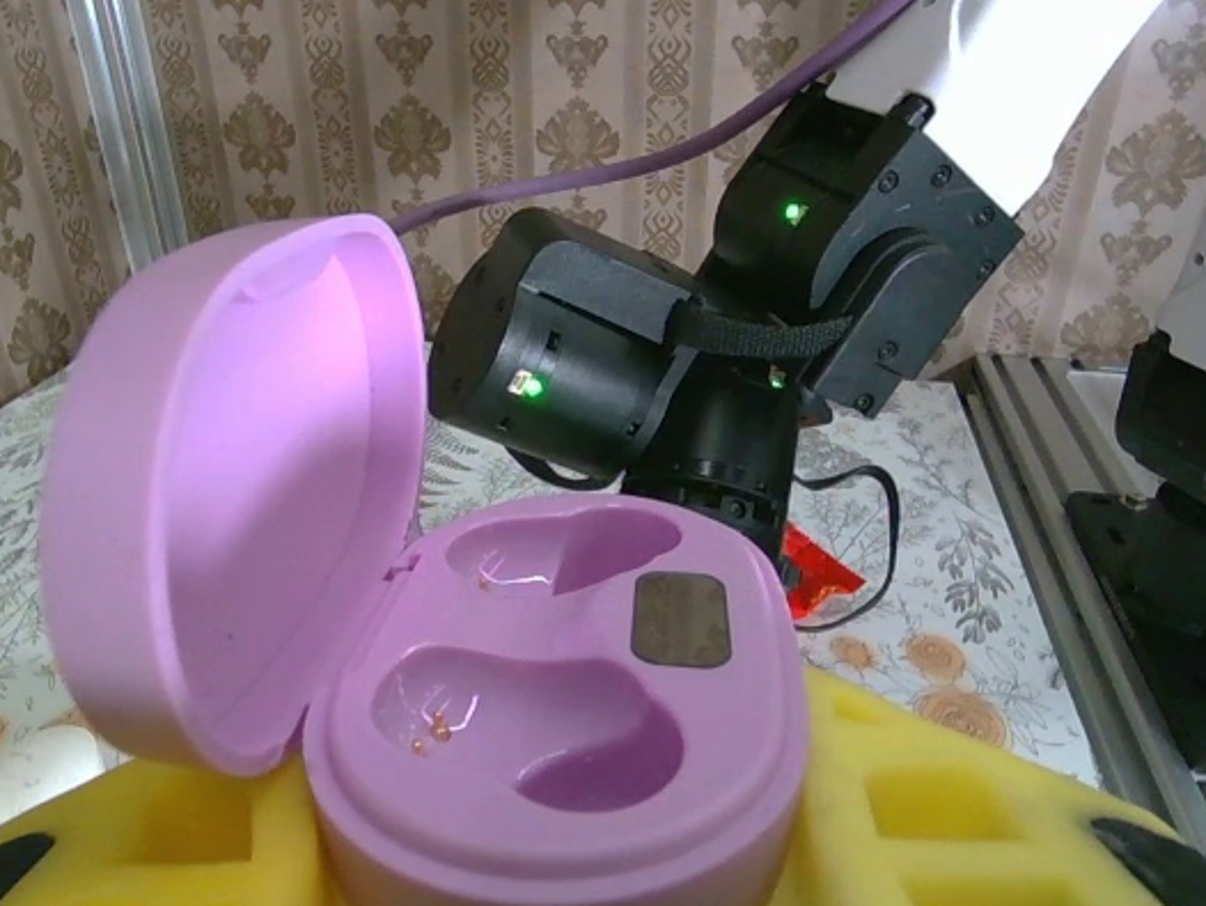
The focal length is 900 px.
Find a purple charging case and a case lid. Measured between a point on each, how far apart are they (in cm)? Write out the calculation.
Purple charging case: pixel (539, 703), depth ≈ 7.4 cm
Case lid: pixel (239, 439), depth ≈ 7.7 cm
Offset in the image plane ≈ 3.4 cm
Depth offset = 7.7 − 7.4 = 0.3 cm
Total distance = √(offset in the image plane² + depth offset²) = √(3.4² + 0.3²) = 3.4 cm
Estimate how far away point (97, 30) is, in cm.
73.2
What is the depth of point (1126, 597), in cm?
44.5
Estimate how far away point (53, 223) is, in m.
0.73
